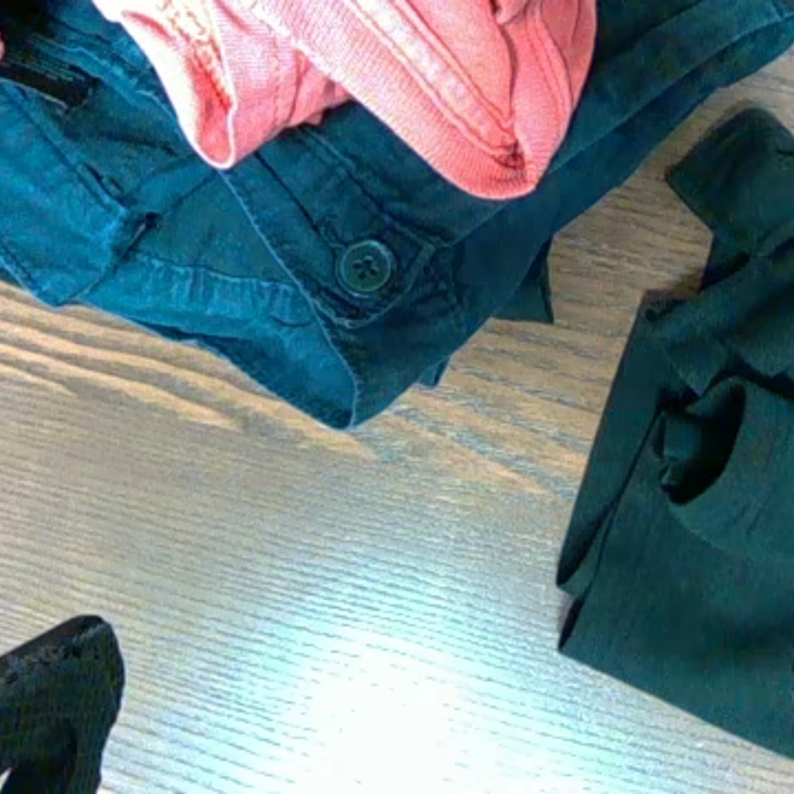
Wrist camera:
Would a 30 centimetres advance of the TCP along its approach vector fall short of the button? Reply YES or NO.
NO

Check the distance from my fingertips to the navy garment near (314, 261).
about 13.4 centimetres

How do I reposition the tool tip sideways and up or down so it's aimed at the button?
left 2.5 centimetres and up 1.7 centimetres

